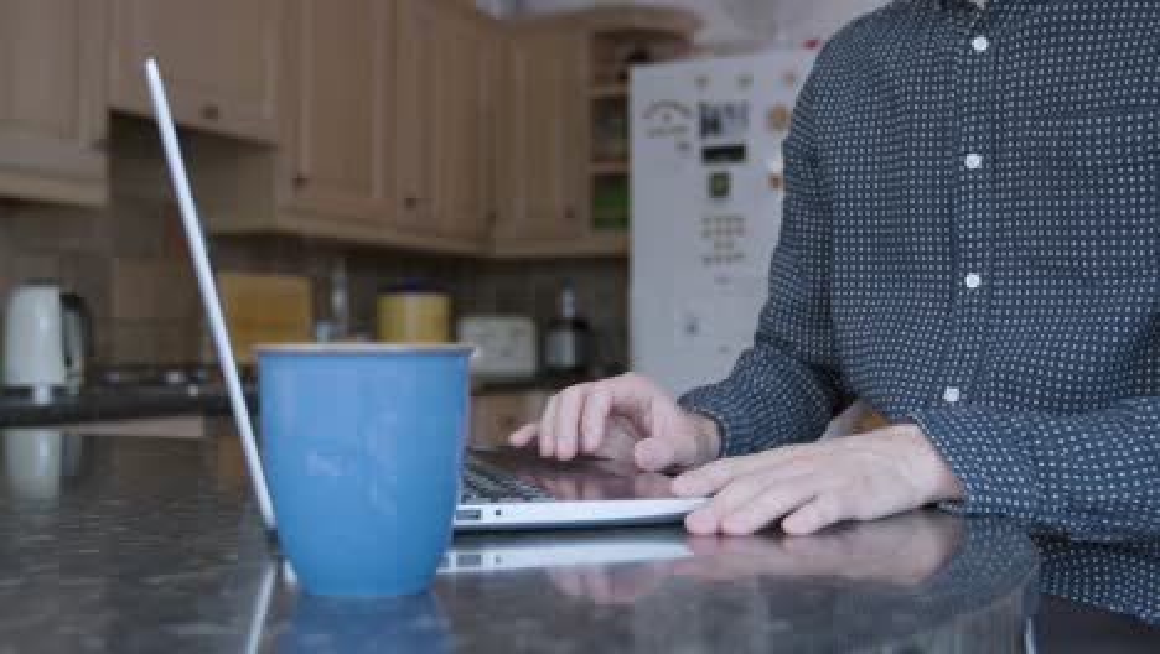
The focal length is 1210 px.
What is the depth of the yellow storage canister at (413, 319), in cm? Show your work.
Edges: (376, 315), (451, 315)
True span ≈ 23.1 cm
Span in the image = 451 − 376 = 75 px
Distance from the camera = focal length × true span ÷ span in the image = 1210 × 23.1 ÷ 75 = 372.7 cm
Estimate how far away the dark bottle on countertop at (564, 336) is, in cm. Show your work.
Edges: (568, 284), (568, 376)
True span ≈ 29.5 cm
Span in the image = 376 − 284 = 92 px
Distance from the camera = focal length × true span ÷ span in the image = 1210 × 29.5 ÷ 92 = 388.0 cm
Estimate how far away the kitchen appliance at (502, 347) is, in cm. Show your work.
Edges: (457, 339), (538, 339)
True span ≈ 25.8 cm
Span in the image = 538 − 457 = 81 px
Distance from the camera = focal length × true span ÷ span in the image = 1210 × 25.8 ÷ 81 = 385.4 cm
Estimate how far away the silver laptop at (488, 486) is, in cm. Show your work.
Edges: (145, 59), (695, 508)
True span ≈ 36.1 cm
Span in the image = √((695 − 145)² + (508 − 59)²) = 710 px
Distance from the camera = focal length × true span ÷ span in the image = 1210 × 36.1 ÷ 710 = 61.5 cm
